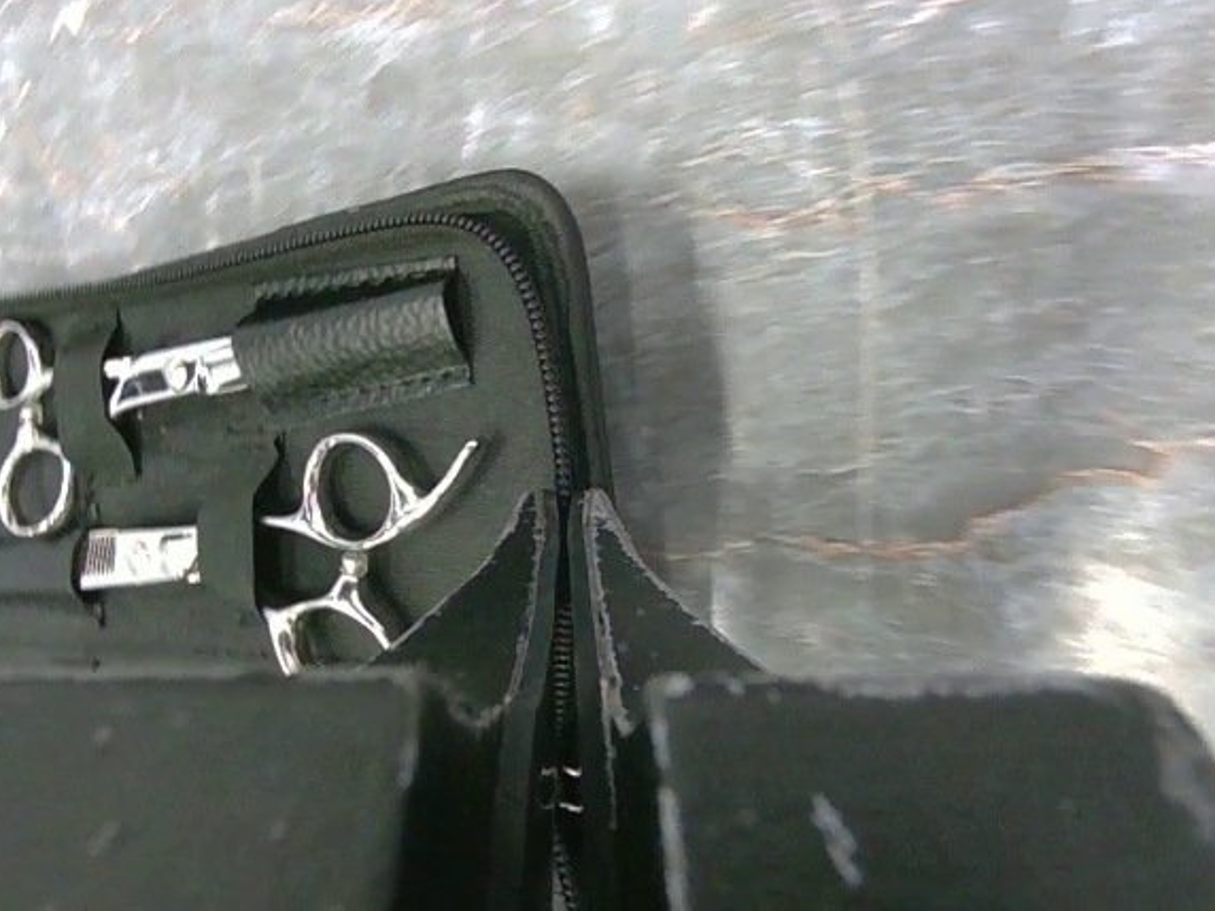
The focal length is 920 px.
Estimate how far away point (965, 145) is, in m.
0.156
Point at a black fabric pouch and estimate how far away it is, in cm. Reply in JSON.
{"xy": [396, 315], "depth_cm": 16.7}
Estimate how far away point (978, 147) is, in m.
0.155
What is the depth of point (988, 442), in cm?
15.3
